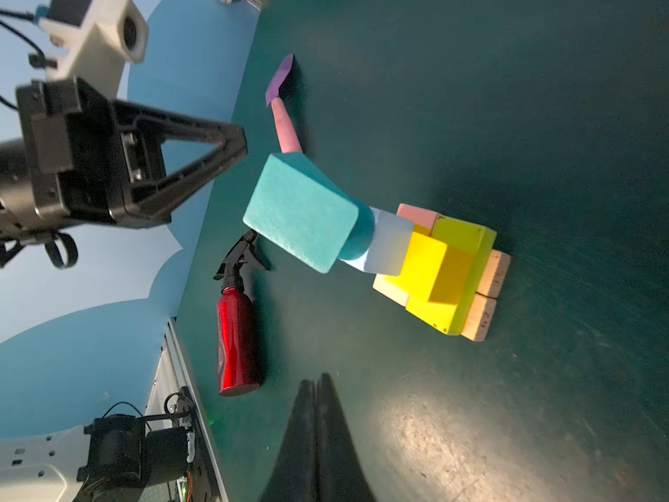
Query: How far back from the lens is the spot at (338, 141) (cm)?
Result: Estimated at 31.8 cm.
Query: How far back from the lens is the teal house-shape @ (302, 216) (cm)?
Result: Estimated at 11.4 cm.
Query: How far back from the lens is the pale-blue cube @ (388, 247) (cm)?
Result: Estimated at 15.3 cm.
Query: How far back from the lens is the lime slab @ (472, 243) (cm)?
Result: Estimated at 17.0 cm.
